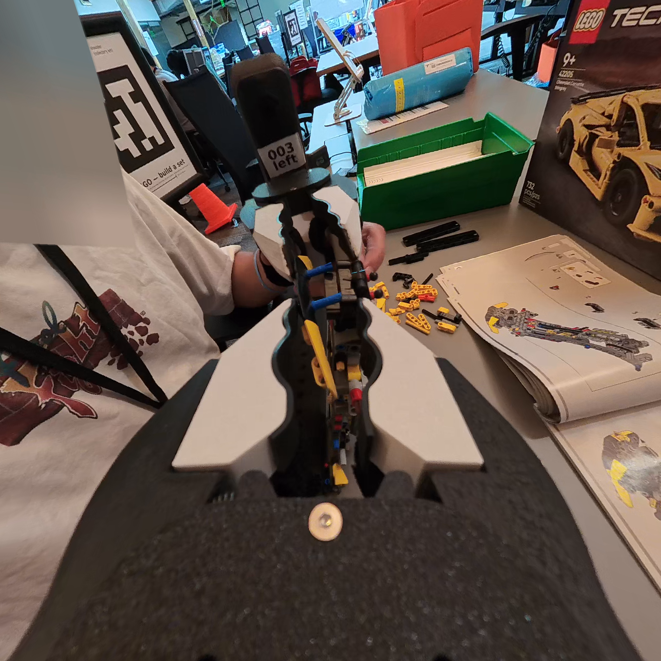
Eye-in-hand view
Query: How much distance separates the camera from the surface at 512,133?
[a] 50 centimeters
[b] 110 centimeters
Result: [a]
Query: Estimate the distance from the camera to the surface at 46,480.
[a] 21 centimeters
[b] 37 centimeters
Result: [a]
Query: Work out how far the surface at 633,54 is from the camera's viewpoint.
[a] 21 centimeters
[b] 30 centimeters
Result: [b]
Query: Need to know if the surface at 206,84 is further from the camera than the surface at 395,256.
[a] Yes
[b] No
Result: [a]
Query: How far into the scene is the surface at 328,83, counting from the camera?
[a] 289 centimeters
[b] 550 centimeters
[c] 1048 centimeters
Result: [a]
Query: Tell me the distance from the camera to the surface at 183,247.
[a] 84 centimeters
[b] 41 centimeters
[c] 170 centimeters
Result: [b]
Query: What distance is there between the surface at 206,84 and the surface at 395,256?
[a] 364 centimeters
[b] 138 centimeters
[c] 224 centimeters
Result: [b]
